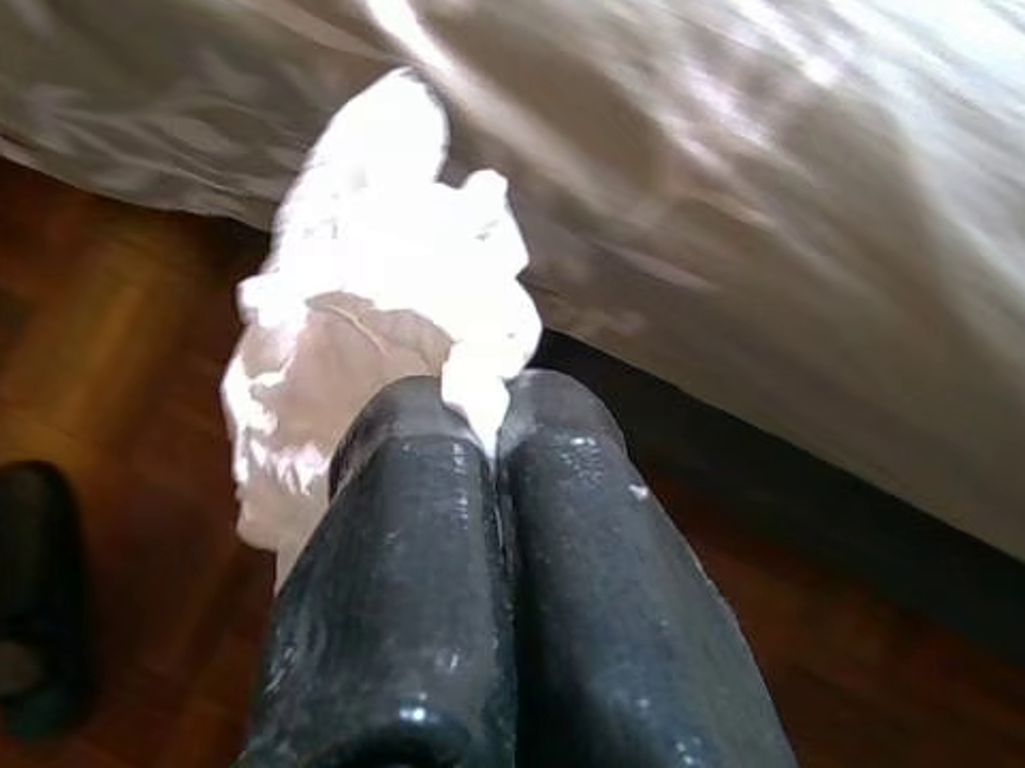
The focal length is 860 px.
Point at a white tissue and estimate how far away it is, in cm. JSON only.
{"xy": [387, 282], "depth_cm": 11.3}
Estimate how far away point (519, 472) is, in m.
0.07
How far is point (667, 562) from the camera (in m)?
0.06
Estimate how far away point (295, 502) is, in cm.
11.9
